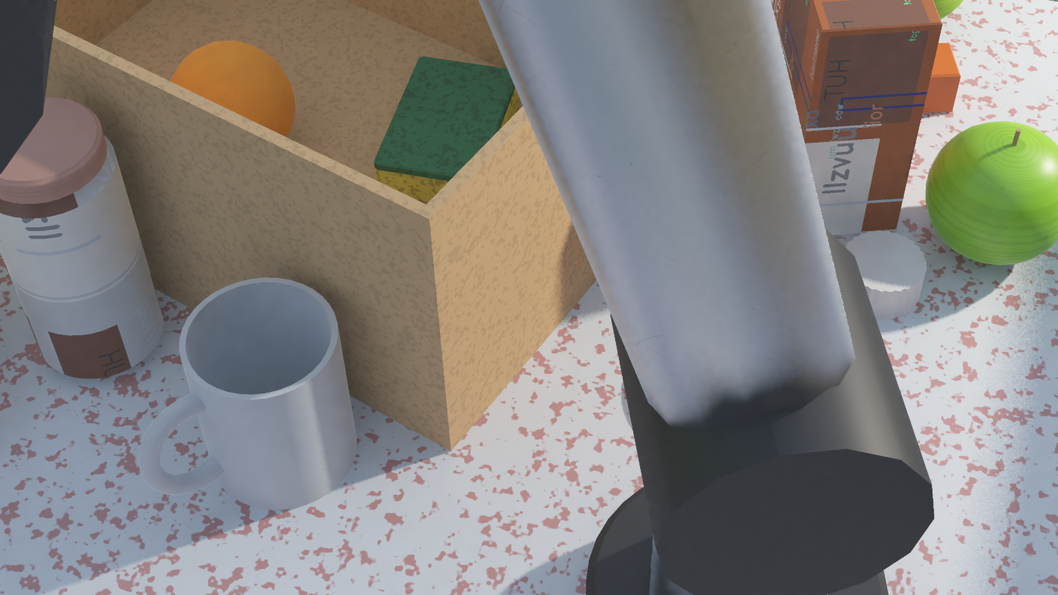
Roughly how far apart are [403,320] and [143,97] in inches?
6.39

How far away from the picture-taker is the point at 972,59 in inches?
39.42

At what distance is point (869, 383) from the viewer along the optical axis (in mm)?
577

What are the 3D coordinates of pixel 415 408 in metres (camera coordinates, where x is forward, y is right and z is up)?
(0.803, -0.057, -0.056)

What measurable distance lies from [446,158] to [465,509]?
22.0cm

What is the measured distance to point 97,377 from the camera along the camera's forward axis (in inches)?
33.00

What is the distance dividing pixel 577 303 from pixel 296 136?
213 millimetres

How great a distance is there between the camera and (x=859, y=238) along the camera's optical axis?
0.872 meters

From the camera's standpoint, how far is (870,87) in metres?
0.821

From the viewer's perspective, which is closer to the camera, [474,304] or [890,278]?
[474,304]

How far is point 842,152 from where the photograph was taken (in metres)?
0.855

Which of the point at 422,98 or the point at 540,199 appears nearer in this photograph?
the point at 540,199

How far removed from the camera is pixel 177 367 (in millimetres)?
851

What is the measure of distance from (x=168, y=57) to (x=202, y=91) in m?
0.133

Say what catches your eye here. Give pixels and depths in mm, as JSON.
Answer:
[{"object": "cap", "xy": [889, 271], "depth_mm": 856}, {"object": "jar", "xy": [77, 248], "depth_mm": 768}]

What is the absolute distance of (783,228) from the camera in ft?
1.633

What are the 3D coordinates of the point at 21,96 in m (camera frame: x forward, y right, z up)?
(0.378, -0.120, 0.048)

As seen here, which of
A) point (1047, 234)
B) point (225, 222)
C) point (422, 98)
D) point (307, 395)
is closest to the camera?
point (307, 395)
